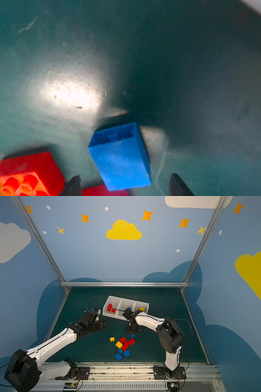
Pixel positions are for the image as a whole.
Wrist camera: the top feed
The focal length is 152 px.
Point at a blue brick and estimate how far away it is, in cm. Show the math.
Pixel: (120, 157)
Edge pixels: (111, 128), (127, 189)
Size in the image = √((127 − 111)² + (189 − 128)²) = 63 px
Physical size ≈ 4.1 cm
Distance = focal length × physical size ÷ size in the image = 152 × 4.1 ÷ 63 = 9.9 cm
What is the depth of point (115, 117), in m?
0.104
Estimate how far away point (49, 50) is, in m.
0.091
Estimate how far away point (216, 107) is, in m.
0.095
